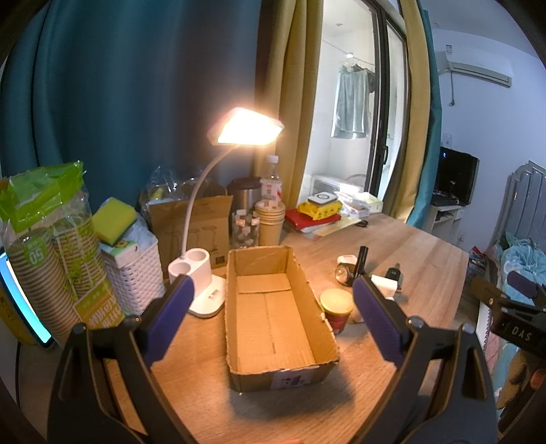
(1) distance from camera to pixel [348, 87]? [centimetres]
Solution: 168.1 centimetres
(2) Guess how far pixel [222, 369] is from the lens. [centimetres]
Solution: 22.8 centimetres
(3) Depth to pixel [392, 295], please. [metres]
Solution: 0.335 metres
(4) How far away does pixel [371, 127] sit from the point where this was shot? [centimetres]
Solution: 165.1 centimetres
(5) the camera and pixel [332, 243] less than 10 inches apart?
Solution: No
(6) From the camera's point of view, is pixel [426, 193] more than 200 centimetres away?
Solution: No
